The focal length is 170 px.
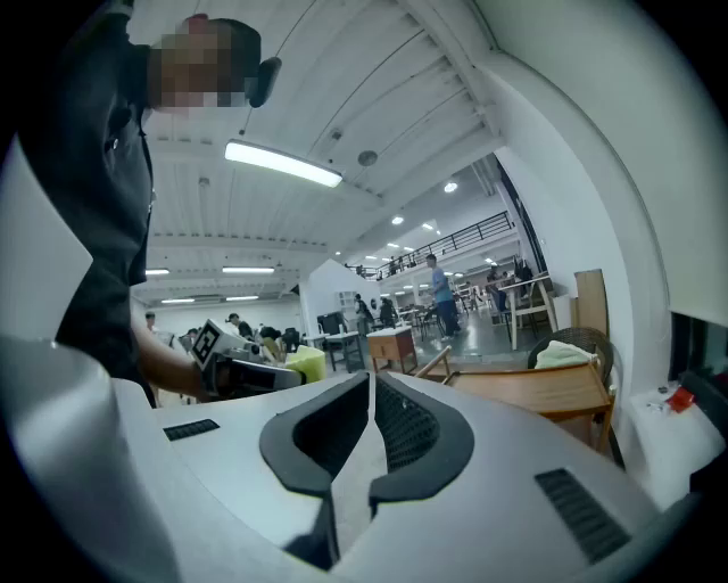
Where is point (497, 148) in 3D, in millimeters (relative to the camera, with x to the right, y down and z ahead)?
(1521, -1713, 1439)

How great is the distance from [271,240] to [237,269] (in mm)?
1015

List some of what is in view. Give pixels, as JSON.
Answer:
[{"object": "pale cushion", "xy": [565, 353]}]

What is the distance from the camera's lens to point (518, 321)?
227.8cm

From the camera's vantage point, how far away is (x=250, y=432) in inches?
1.62

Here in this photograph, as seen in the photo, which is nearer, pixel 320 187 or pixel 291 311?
pixel 320 187

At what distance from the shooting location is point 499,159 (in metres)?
2.164

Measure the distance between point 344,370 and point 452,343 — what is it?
2.130 metres

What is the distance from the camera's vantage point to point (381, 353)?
95.12 inches

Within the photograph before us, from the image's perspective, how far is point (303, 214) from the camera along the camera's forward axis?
8.485ft

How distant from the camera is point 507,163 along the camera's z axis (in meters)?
1.827

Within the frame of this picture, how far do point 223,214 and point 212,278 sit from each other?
2.738m

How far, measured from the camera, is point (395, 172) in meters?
2.095

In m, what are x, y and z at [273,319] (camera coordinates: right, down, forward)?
(-3.026, 0.913, 4.798)

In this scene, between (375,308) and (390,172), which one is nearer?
(390,172)

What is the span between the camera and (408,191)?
2.283m

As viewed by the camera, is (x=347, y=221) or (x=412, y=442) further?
(x=347, y=221)

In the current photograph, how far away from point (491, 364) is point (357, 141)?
9.401ft
